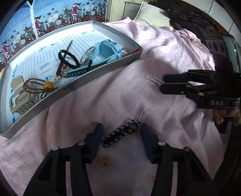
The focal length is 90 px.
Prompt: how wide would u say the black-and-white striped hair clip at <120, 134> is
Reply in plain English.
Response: I'd estimate 14 mm.

